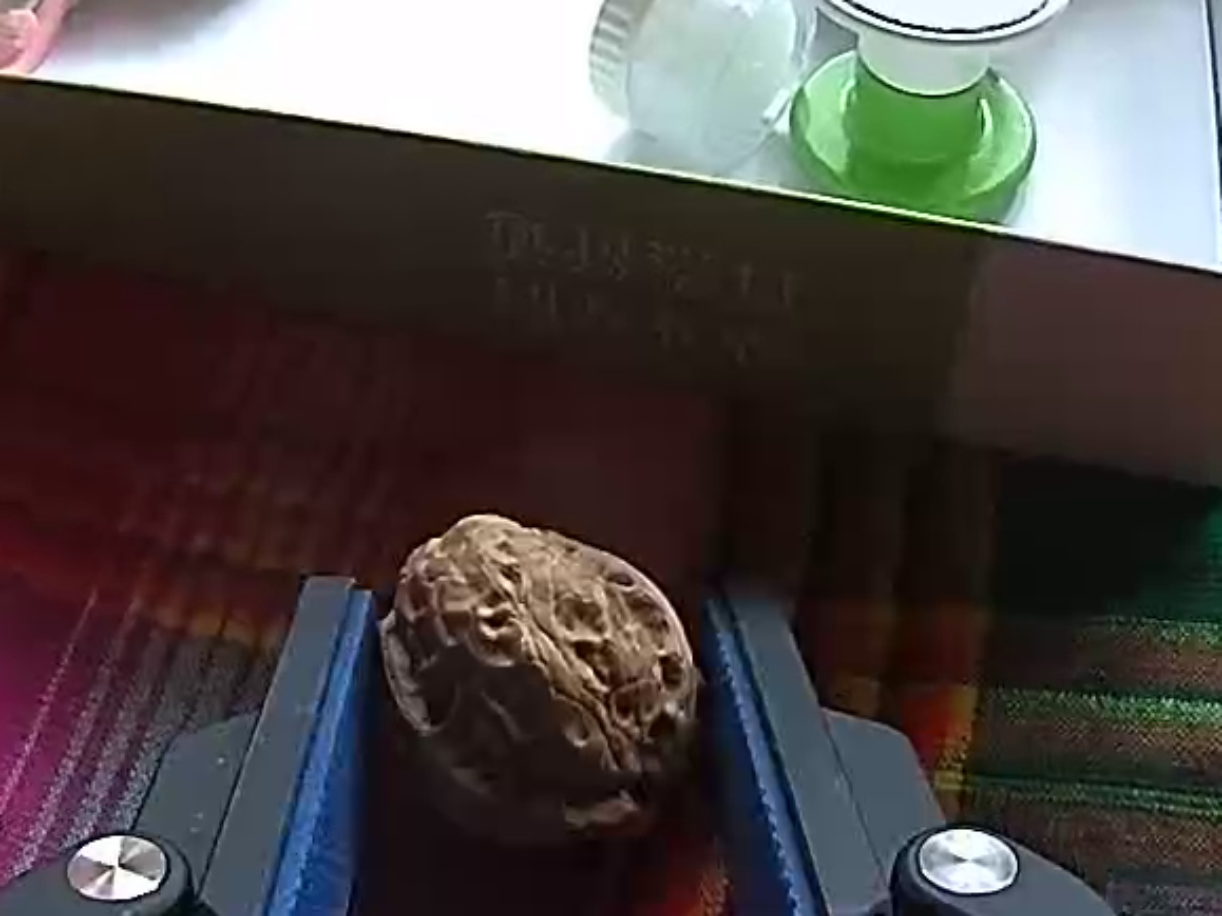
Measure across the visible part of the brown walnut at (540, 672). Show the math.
Real span ≈ 2.7 cm
Endpoints: (540, 528), (540, 845)
Span in pixels = 845 − 528 = 317 px
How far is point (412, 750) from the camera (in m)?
0.11
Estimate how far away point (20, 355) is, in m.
0.17
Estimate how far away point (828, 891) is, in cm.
7.5
